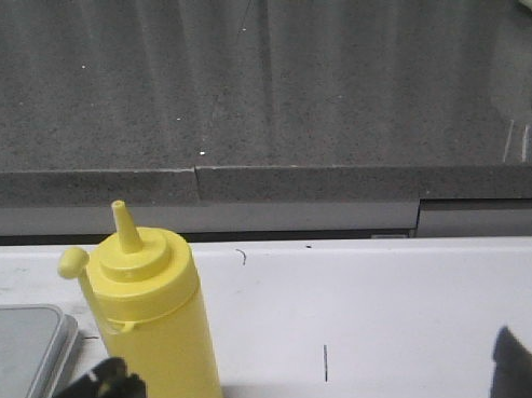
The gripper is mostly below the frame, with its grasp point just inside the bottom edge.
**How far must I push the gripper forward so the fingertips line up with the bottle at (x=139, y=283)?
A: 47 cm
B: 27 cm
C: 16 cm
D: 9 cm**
C

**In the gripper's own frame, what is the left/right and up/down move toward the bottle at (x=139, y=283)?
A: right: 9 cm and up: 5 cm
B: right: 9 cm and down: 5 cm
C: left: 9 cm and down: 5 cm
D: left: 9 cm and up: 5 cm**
C

